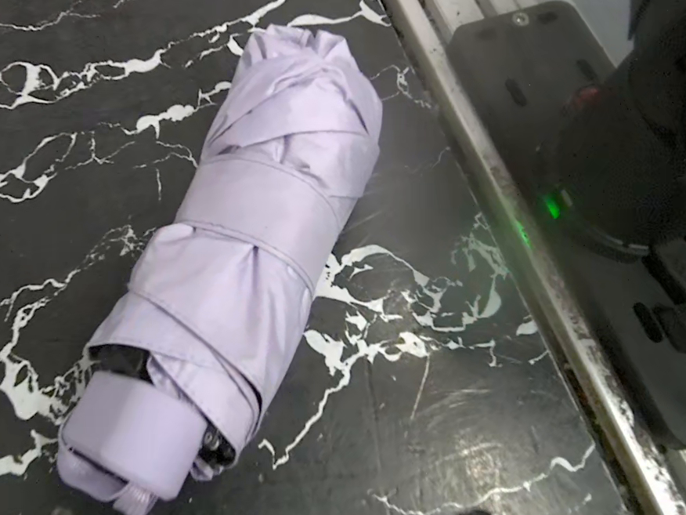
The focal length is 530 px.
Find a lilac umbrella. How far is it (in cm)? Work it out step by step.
Pixel: (197, 339)
Edge pixels: (114, 505), (345, 42)
Apparent size = sqrt((345 - 114)^2 + (505 - 42)^2) = 517 px
True size ≈ 16.2 cm
Depth = focal length * true size / apparent size = 530 * 16.2 / 517 = 16.6 cm
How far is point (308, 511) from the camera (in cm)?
19.0
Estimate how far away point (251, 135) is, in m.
0.18
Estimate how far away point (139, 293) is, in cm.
16.5
